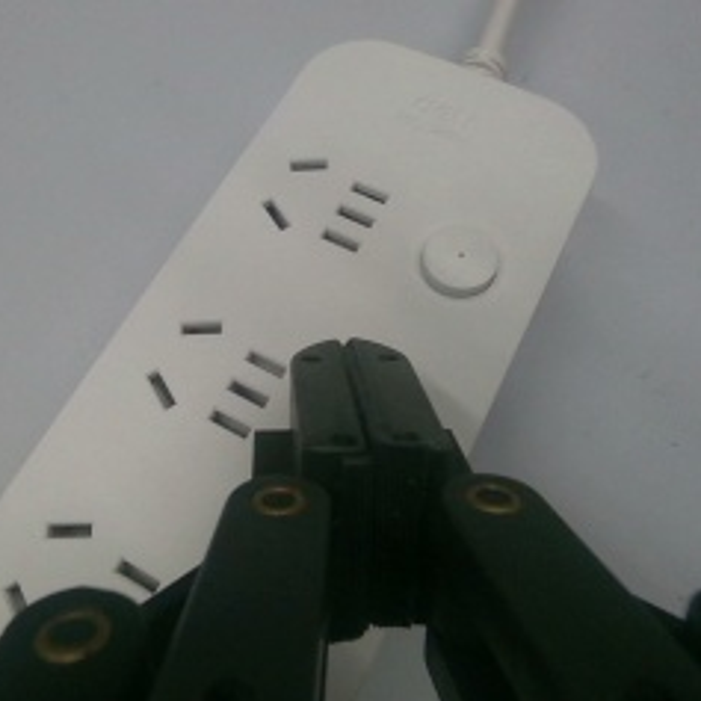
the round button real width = 0.6 in
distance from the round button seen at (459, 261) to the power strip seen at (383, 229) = 0.6 in
